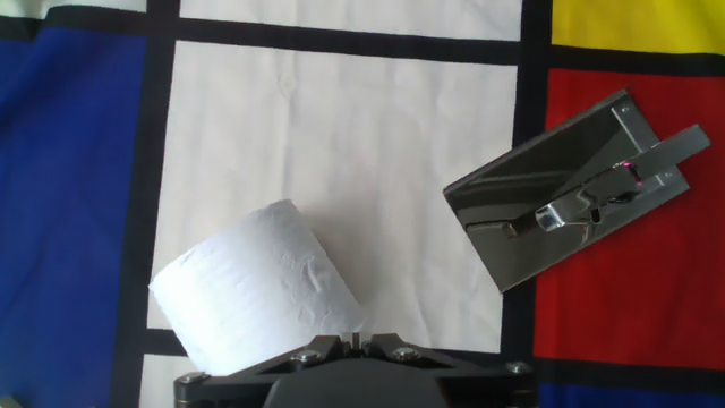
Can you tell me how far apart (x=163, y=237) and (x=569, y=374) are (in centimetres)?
35.5

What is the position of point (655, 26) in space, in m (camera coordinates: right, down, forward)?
(0.249, -0.149, 0.443)

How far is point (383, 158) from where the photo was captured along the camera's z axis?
436 mm

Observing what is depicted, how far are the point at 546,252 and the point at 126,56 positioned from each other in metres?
0.391

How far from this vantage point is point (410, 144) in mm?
436

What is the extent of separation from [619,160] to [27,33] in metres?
0.513

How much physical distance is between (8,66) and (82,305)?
0.213m

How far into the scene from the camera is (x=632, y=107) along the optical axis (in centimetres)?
43.3

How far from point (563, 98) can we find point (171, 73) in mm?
335

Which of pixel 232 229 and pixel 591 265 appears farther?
pixel 591 265

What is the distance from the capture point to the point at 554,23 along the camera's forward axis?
44.3 centimetres

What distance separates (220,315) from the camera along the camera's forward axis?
12.76 inches

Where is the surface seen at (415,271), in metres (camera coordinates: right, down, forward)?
(0.041, 0.060, 0.430)

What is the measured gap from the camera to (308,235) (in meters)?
0.365

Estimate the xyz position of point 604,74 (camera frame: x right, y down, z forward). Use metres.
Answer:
(0.204, -0.107, 0.440)

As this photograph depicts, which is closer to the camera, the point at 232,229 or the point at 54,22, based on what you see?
the point at 232,229

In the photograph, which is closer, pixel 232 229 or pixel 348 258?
pixel 232 229

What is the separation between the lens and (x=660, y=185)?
0.425 meters

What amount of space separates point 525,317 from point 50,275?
1.299 feet

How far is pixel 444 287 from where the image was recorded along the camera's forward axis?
429 mm

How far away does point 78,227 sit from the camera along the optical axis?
1.409 feet
